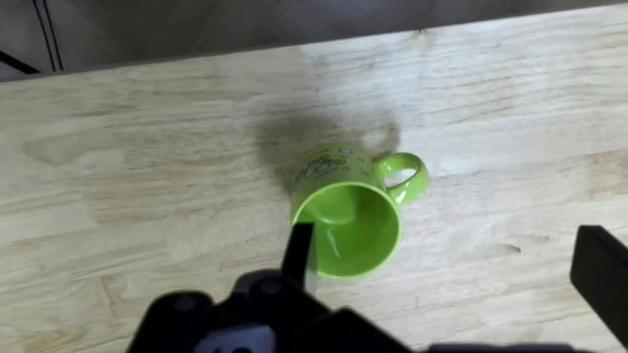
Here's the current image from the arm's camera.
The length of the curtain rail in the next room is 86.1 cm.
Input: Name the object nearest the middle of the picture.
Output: It is a green mug with a handle.
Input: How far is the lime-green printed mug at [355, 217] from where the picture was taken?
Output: 17.9 inches
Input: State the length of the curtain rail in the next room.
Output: 86.1 cm
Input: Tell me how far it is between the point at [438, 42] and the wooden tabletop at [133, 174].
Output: 11.4 inches
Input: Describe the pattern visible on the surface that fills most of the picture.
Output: Light wood grain
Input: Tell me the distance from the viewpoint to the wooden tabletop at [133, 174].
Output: 17.3 inches
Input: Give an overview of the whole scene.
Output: A bright green mug lies on its side on a pale wooden surface, with its open end facing the camera. Black gripper parts show along the bottom and right edges, and a darker grey area lies beyond the far edge of the wood.
